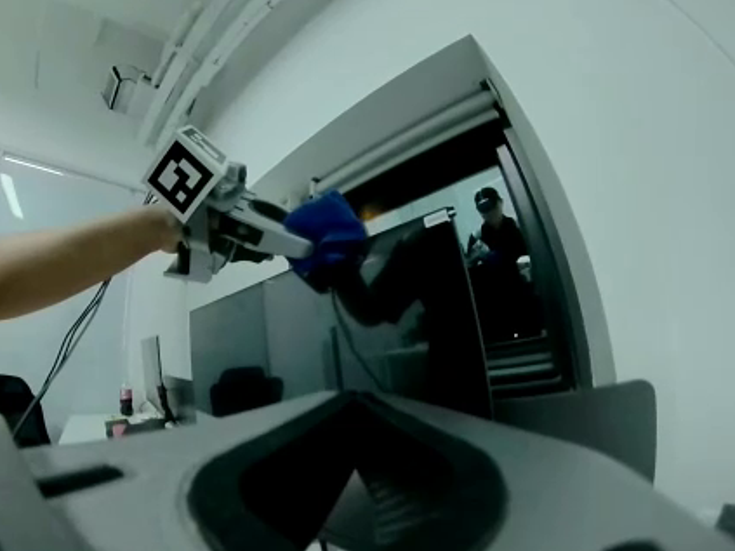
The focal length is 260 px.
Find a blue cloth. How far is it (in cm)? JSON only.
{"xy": [325, 219], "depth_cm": 27.7}
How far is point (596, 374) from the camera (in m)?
0.404
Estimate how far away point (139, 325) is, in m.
1.433
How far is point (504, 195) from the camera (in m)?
0.694
